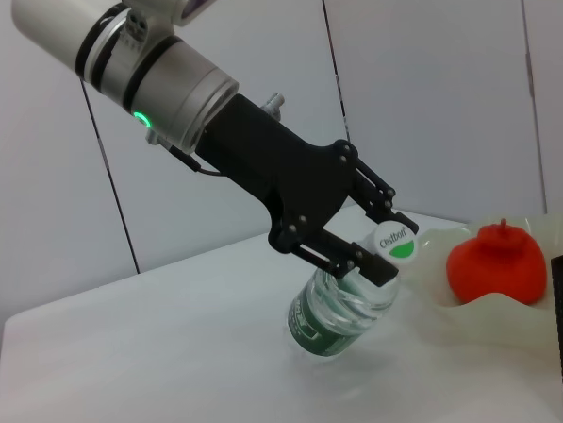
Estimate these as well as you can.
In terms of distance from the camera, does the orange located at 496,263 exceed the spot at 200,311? no
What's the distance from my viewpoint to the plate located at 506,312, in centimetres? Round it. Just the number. 47
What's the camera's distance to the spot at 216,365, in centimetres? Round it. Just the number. 54
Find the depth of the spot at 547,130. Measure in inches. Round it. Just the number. 25
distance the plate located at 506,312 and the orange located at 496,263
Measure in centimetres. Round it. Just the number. 5
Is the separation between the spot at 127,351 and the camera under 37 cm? no
